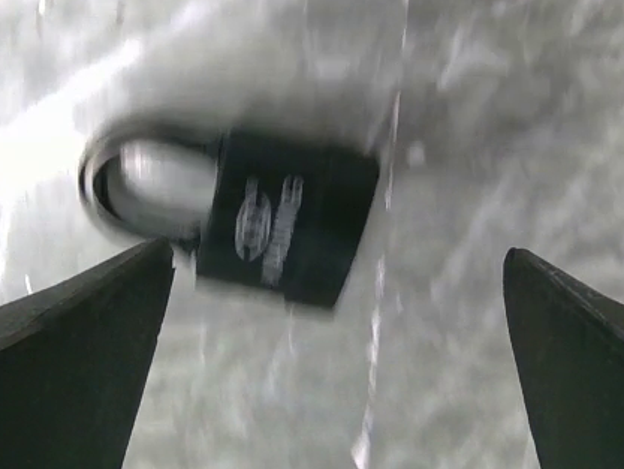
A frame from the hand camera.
the black padlock width across: 0.05 m
longest extent of the black padlock: 0.09 m
